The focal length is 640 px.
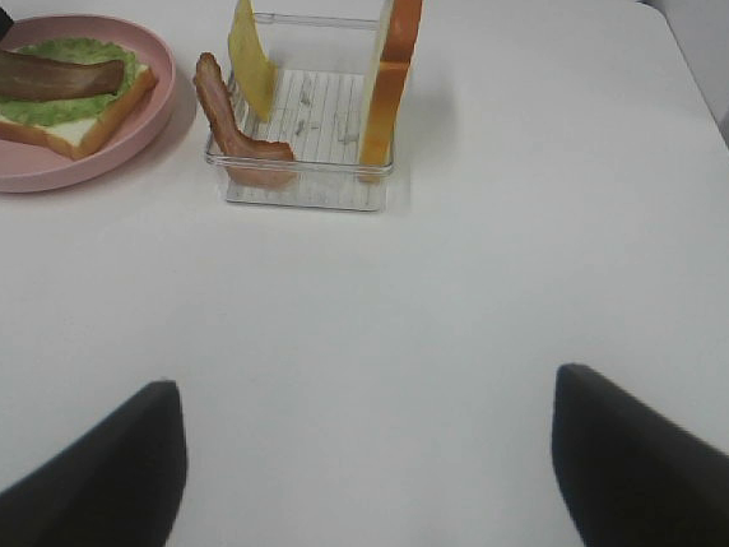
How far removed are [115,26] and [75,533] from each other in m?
0.57

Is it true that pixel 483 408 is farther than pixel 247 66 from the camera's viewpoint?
No

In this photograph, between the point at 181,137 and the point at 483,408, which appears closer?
the point at 483,408

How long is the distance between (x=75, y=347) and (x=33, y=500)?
1.128 ft

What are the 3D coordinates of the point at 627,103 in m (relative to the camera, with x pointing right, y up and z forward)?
(0.232, 0.150, 0.564)

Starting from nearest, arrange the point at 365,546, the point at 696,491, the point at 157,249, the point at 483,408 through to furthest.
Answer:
the point at 696,491
the point at 365,546
the point at 483,408
the point at 157,249

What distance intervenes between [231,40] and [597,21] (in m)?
0.38

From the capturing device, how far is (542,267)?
0.45 m

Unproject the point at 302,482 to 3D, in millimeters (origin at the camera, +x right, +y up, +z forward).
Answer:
(-33, -113, 350)

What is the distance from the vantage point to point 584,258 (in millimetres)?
454

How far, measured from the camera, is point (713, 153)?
528mm

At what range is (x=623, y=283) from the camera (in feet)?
1.45

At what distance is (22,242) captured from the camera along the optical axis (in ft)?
1.45

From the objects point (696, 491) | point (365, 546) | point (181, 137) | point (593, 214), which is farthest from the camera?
point (181, 137)

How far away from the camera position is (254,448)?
1.182 feet

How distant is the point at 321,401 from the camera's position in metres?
0.38

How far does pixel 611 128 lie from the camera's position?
1.780 feet

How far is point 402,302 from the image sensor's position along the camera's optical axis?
424mm

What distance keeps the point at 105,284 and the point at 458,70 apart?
36.1cm

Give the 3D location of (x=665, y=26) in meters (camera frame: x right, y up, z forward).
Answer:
(0.304, 0.250, 0.643)

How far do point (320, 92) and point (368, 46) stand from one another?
58mm

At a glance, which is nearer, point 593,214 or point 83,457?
point 83,457

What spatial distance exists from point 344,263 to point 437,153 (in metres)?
0.14
